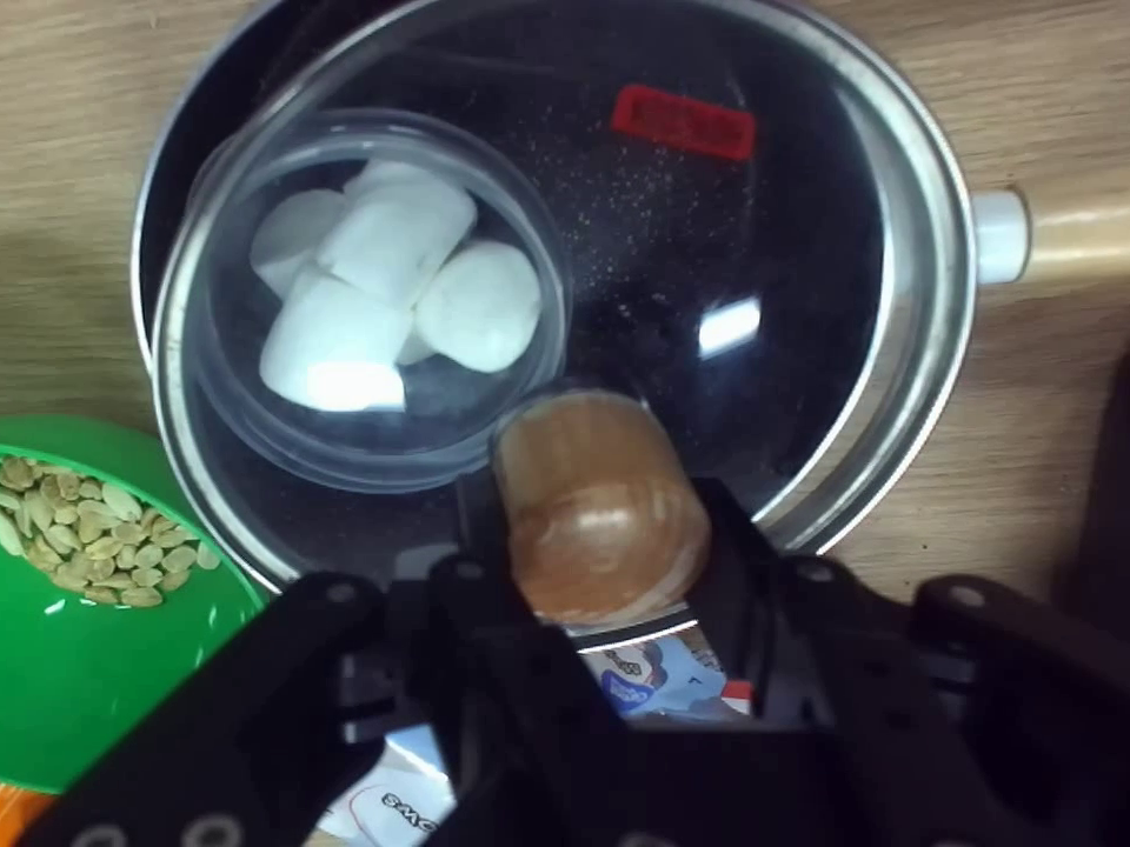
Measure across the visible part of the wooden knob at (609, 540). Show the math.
Actual size: about 4.6 cm
Edge pixels: (584, 388), (624, 624)
Size in the image = sqrt((624 - 584)^2 + (624 - 388)^2) = 239 px
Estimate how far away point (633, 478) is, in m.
0.150
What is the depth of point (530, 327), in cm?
20.3
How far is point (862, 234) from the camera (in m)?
0.183
